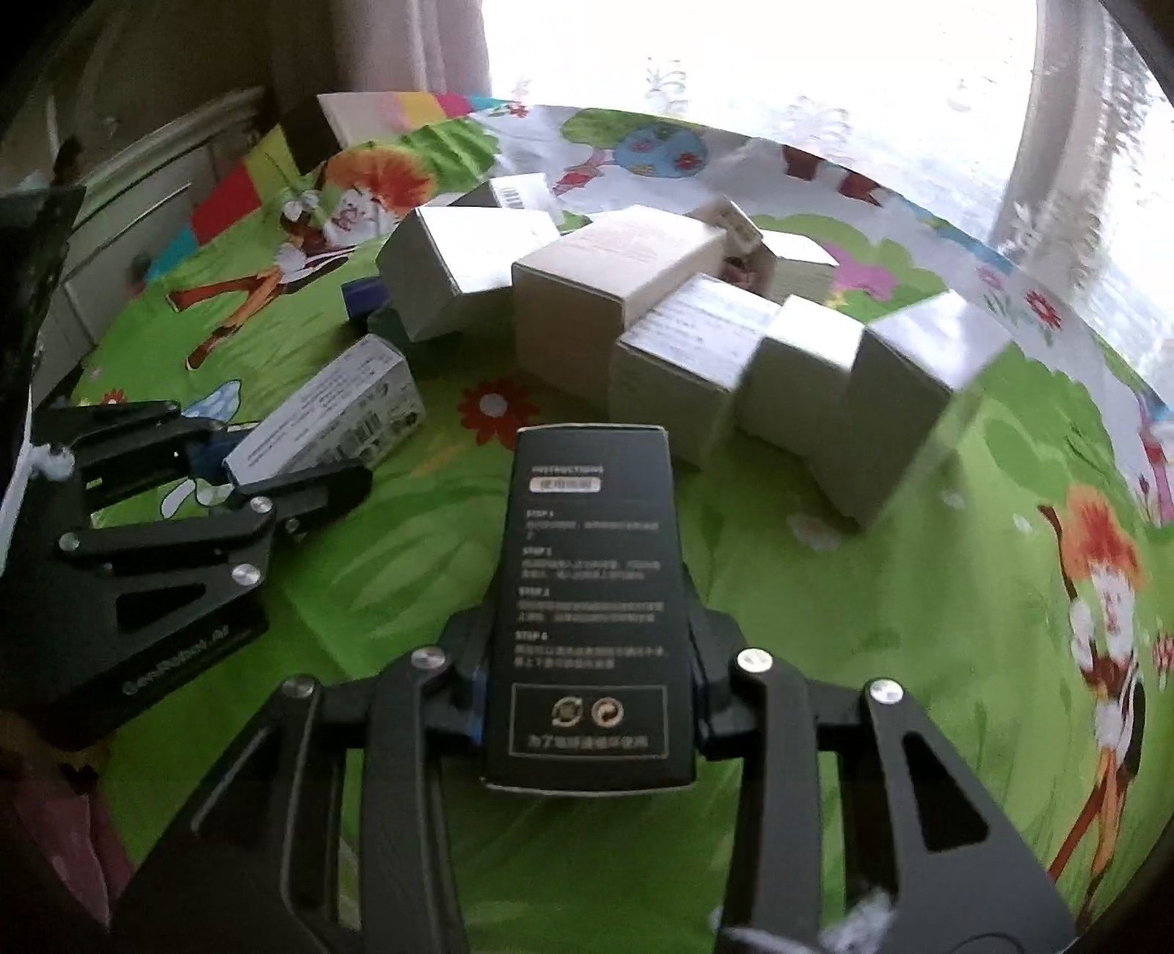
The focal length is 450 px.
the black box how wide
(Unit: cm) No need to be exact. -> 4 cm.
